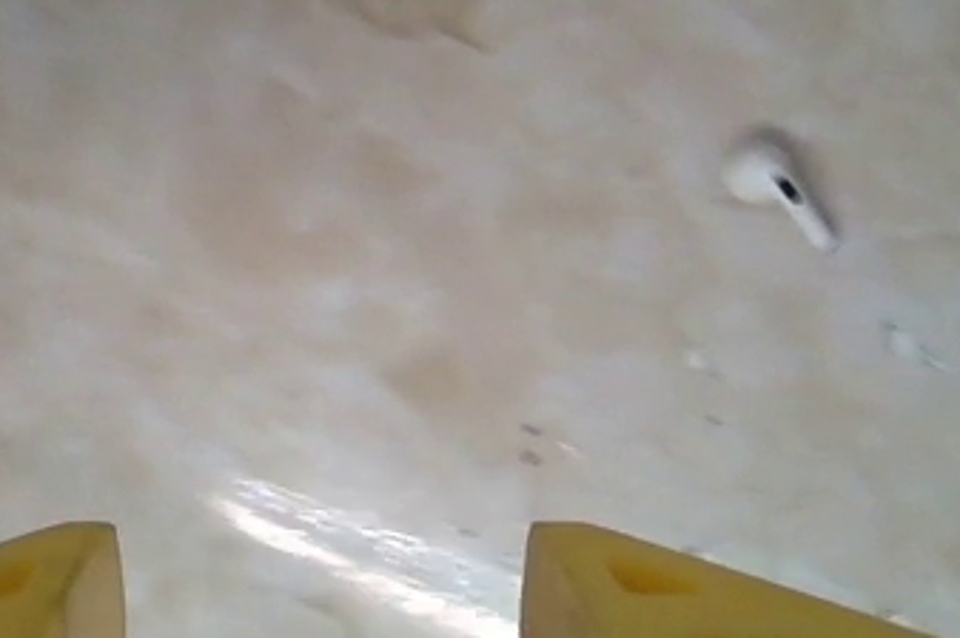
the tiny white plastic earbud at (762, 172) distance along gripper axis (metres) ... 0.20
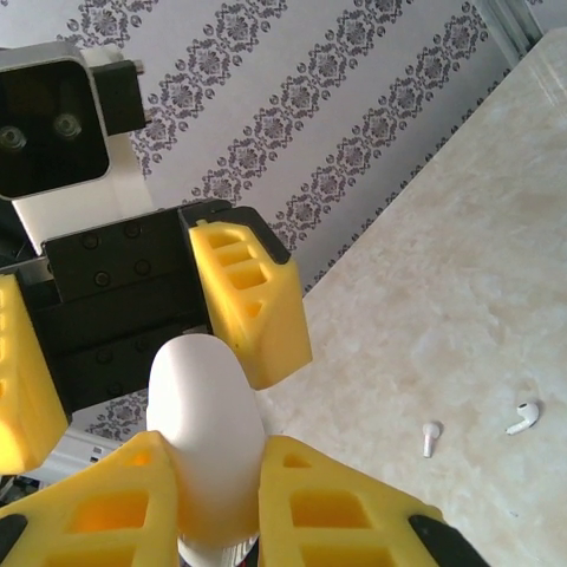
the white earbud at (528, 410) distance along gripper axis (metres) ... 0.23
